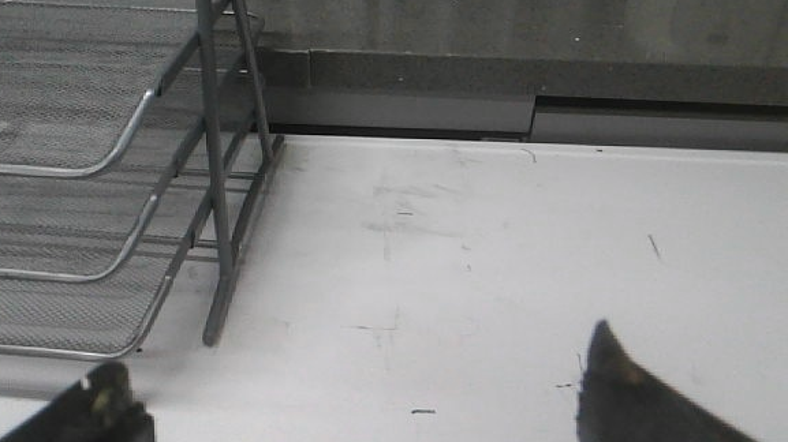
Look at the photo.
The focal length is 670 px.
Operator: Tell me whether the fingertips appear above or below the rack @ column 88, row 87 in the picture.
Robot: below
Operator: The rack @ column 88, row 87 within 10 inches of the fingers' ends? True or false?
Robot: false
